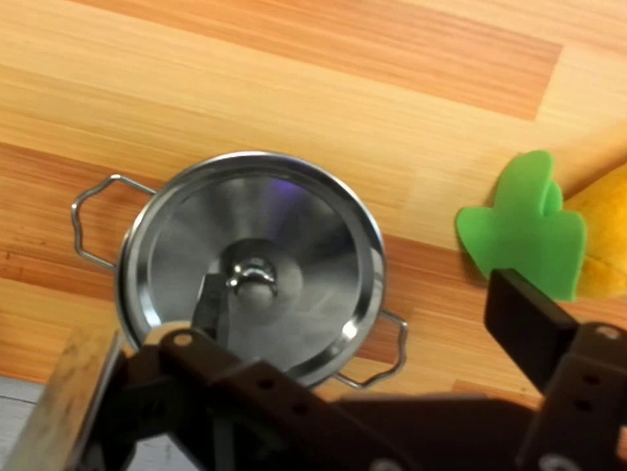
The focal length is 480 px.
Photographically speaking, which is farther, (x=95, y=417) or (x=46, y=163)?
(x=46, y=163)

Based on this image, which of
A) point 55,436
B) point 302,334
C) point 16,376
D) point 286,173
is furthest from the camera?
point 16,376

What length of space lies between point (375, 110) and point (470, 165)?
1.86 inches

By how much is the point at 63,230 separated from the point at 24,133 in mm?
43

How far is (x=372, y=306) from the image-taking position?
19.3 centimetres

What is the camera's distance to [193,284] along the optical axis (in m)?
0.186

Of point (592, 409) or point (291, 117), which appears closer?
point (592, 409)

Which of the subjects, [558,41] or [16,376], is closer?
[558,41]

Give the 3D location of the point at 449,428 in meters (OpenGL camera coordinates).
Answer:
(0.025, -0.035, -0.090)

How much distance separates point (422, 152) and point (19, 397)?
0.692 feet

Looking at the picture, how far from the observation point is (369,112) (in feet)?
0.649

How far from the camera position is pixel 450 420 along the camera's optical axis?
9.2cm

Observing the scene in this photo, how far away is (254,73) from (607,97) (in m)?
0.143

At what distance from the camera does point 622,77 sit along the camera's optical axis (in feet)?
0.665

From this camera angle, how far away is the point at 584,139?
8.21 inches

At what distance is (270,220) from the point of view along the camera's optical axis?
0.181 m

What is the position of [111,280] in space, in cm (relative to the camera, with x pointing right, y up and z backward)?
(-9.1, -2.0, -20.8)

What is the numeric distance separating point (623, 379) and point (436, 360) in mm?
139

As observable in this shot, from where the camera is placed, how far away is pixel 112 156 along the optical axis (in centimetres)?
19.4

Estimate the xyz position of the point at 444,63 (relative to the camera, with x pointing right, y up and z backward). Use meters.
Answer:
(0.052, 0.068, -0.195)

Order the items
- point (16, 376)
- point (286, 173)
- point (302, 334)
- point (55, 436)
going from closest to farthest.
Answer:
point (55, 436) → point (286, 173) → point (302, 334) → point (16, 376)

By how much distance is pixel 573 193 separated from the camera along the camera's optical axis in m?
0.215

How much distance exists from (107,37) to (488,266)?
18.1cm
